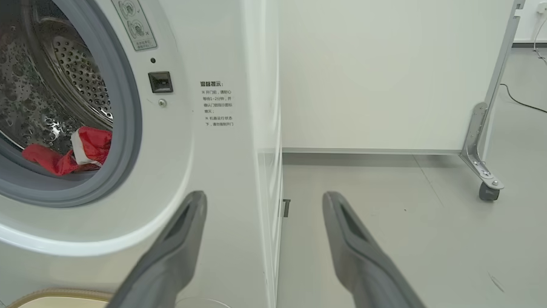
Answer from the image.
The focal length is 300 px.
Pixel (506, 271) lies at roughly 60 cm from the camera.
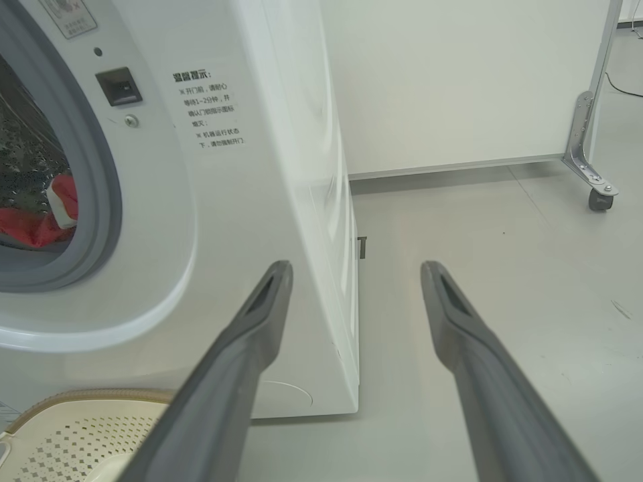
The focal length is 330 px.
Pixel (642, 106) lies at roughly 101 cm from the camera.
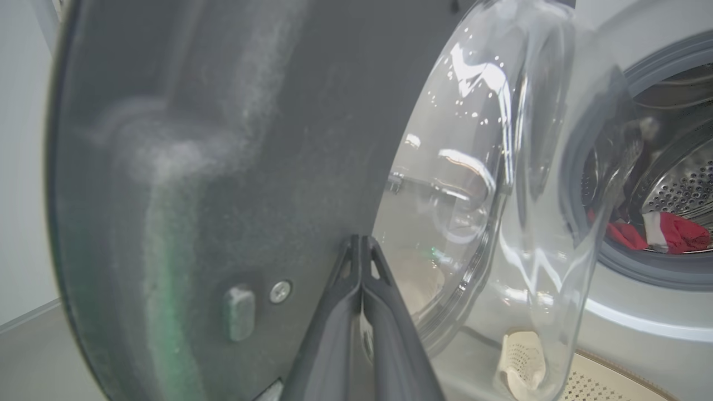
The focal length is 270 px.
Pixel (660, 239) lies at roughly 38 cm from the camera.
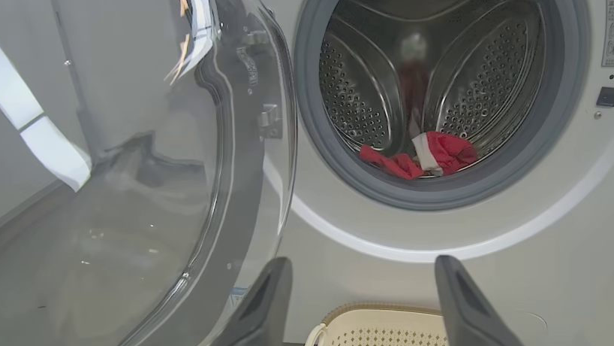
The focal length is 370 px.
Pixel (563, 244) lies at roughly 42 cm from the camera.
